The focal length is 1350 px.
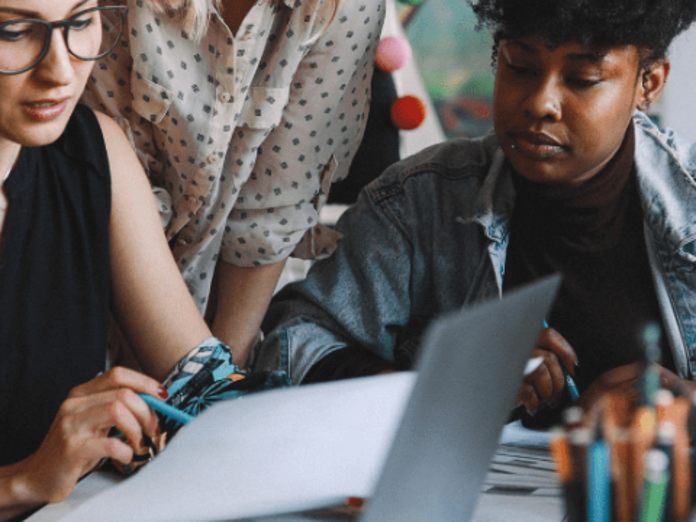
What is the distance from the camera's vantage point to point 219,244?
6.16 ft

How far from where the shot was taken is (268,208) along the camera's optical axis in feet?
6.09

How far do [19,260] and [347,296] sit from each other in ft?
1.28

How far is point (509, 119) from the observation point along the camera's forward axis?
1476 mm

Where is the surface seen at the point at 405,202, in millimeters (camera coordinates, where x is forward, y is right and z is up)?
(1618, 69, 71)

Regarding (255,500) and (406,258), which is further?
(406,258)

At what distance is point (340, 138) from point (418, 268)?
33cm

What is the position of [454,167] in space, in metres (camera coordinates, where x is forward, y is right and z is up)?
(1.62, 0.13, 0.11)

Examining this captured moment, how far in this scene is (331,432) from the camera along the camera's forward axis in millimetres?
995

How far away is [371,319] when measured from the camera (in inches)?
61.8

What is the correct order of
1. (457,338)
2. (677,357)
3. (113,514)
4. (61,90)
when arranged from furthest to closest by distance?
(677,357) → (61,90) → (113,514) → (457,338)

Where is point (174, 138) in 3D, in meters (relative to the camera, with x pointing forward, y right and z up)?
(1.74, -0.22, 0.16)

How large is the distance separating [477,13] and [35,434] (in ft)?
2.35

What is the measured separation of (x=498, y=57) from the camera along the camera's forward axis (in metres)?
1.54

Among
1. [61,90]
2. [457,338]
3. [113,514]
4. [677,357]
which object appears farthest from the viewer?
[677,357]

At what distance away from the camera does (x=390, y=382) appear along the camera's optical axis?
3.34 feet

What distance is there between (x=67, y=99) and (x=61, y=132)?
0.34 feet

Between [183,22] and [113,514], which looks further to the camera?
[183,22]

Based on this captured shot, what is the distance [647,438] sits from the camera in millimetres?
568

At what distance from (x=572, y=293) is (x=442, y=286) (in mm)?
151

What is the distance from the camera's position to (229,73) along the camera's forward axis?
171 centimetres

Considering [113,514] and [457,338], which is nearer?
[457,338]

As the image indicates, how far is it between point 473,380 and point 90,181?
2.81ft
